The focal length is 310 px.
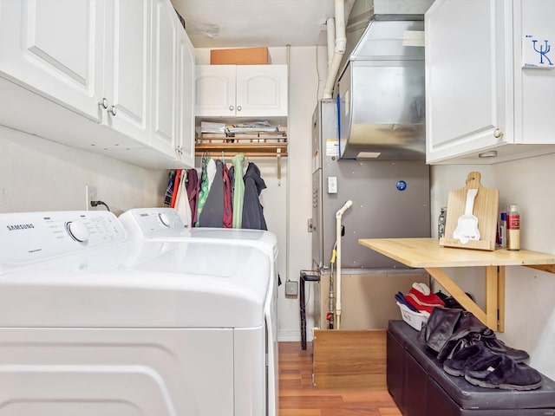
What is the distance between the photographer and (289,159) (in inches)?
103

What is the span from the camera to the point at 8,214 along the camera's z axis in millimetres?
754

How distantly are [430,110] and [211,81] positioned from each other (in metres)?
1.59

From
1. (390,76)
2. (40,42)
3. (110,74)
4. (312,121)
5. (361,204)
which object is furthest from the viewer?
(312,121)

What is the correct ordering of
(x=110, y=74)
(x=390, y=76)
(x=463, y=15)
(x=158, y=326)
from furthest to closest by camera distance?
1. (x=390, y=76)
2. (x=463, y=15)
3. (x=110, y=74)
4. (x=158, y=326)

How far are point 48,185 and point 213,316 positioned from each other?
3.36 feet

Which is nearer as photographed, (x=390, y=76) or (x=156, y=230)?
(x=156, y=230)

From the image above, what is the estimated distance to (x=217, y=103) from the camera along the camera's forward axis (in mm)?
2338

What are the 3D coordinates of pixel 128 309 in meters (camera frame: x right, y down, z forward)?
(-0.26, 0.18, 0.53)

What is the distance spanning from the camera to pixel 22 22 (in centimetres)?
67

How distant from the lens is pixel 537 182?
48.4 inches

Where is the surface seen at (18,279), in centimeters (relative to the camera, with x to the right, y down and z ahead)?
(-46, 13, 54)

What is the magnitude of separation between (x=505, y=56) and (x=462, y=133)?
302 millimetres

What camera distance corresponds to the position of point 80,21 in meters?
0.87

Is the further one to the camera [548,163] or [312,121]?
[312,121]

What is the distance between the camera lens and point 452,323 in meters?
1.38

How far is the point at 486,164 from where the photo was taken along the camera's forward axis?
1527 millimetres

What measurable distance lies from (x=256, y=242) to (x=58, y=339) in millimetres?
682

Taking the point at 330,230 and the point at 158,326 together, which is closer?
the point at 158,326

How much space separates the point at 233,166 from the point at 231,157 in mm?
171

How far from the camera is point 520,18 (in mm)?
977

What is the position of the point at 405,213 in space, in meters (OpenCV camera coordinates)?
(0.88, 0.04, 2.11)

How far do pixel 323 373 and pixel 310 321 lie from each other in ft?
2.45
